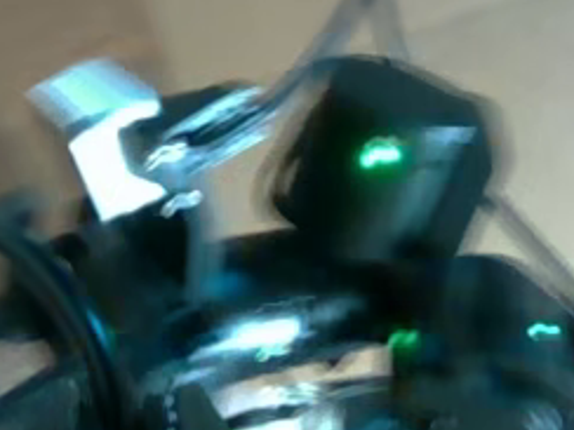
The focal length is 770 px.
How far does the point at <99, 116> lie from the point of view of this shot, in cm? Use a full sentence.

The range from the camera to the point at <99, 116> is 22.1 centimetres.

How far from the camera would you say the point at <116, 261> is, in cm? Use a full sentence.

In this image, the depth of the point at <116, 261> is roughly 26.2 centimetres.

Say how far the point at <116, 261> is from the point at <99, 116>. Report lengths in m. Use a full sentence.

In the real scene, the point at <116, 261> and the point at <99, 116> are separated by 0.061 metres, point to point.

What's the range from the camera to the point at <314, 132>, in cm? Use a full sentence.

The camera sees the point at <314, 132> at a depth of 28.2 centimetres.

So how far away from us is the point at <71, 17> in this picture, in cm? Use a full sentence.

From the lens, the point at <71, 17> is about 75.0 centimetres away.

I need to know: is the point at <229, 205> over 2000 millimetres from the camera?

no

